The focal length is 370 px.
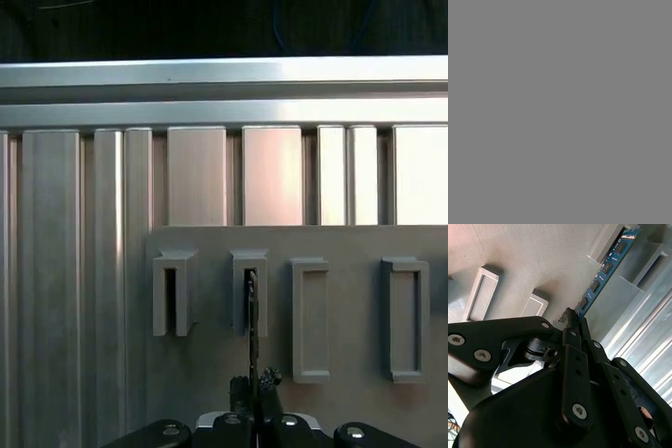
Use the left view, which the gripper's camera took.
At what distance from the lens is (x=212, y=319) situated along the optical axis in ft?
0.62

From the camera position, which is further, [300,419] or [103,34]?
[103,34]

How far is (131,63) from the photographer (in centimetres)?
19.8

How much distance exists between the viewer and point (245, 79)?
0.20 m

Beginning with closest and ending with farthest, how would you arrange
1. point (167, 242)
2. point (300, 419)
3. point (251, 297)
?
1. point (300, 419)
2. point (251, 297)
3. point (167, 242)

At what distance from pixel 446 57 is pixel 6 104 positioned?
0.24 meters

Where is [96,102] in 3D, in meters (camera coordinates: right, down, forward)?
(-0.069, -0.066, 0.201)

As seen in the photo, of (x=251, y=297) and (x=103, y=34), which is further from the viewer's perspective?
(x=103, y=34)

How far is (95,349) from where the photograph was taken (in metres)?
0.20

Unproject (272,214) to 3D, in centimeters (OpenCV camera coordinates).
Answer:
(2.5, -0.5, 19.4)

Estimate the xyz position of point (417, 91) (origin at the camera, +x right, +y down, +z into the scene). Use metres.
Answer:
(0.103, -0.070, 0.196)

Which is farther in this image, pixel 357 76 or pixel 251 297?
pixel 357 76

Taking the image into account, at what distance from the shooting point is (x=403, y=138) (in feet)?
0.64

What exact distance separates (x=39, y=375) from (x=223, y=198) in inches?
5.39

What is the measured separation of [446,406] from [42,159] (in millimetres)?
247

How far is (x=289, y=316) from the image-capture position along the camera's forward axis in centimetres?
18.6

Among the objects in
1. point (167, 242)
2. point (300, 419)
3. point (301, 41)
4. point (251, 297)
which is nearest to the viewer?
point (300, 419)

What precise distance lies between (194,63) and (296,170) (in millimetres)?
78

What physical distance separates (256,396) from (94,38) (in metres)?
1.11

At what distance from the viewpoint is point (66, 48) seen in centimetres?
101.6

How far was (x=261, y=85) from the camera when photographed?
19.6 cm

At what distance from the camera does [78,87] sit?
0.20m

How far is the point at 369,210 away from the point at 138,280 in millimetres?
126
